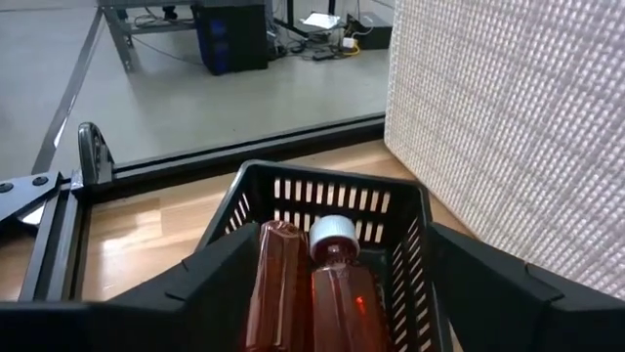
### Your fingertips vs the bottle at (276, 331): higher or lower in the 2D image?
Higher

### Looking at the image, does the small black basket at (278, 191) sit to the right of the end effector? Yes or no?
No

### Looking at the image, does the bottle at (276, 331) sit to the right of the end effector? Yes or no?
No

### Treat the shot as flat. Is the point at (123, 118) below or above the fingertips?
Above

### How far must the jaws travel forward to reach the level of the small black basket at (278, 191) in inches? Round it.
4 in

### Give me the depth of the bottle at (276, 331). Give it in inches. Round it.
5 in

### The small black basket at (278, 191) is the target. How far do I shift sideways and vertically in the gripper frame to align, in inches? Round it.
1 in to the left, 1 in down

